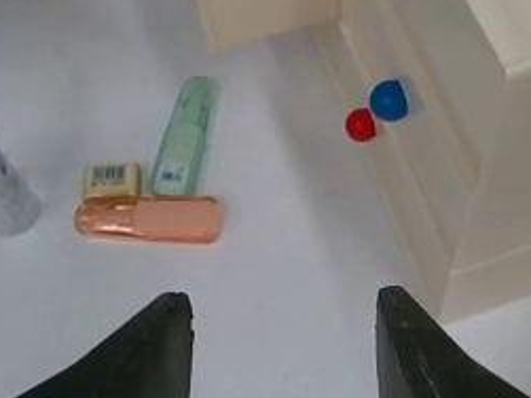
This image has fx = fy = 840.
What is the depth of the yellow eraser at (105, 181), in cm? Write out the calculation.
Physical size ≈ 3.3 cm
Edges: (84, 183), (139, 180)
Apparent size = sqrt((139 - 84)^2 + (183 - 180)^2) = 55 px
Depth = focal length * physical size / apparent size = 840 * 3.3 / 55 = 50.4 cm
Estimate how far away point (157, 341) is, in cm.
11.6
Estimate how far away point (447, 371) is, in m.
0.10
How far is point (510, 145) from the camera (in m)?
0.28
